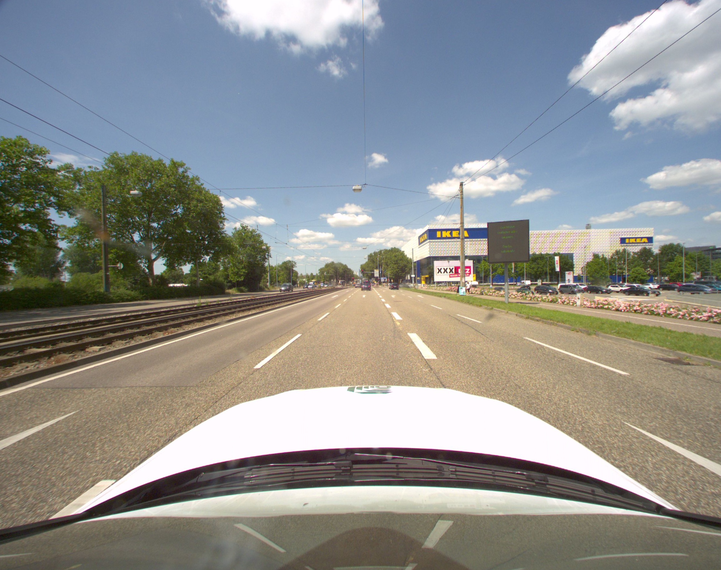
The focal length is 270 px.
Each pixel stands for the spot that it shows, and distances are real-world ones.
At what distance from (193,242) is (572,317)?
1617 inches

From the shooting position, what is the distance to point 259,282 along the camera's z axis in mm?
69046

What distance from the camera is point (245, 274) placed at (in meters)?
59.9

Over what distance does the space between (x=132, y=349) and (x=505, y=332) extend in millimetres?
9989

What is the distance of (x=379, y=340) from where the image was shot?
23.5ft

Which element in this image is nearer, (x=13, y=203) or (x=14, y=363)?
(x=14, y=363)

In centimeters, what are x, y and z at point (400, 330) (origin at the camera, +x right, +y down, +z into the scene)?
(108, 147, 849)

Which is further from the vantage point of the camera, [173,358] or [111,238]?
[111,238]

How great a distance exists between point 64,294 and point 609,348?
113 feet

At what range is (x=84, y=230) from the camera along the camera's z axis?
30.4 m

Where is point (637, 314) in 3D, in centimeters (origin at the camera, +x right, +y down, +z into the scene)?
(1205, 134, 1196)

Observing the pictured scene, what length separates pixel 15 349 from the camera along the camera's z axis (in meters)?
6.49

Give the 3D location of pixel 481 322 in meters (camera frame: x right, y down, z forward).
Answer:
(4.51, 1.49, 10.48)

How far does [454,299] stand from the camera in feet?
81.1

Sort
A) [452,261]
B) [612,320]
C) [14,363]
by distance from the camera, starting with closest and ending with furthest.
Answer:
[14,363] → [612,320] → [452,261]

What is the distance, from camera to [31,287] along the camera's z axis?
68.9 ft

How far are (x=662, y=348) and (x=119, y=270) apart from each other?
4090 centimetres

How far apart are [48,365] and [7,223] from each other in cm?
2392

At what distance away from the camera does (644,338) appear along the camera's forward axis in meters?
6.82

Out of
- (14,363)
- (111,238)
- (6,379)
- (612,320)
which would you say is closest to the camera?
(6,379)

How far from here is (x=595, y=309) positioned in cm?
1423

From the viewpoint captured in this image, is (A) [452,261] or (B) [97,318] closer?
(B) [97,318]

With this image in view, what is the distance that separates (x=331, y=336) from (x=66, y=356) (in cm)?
548
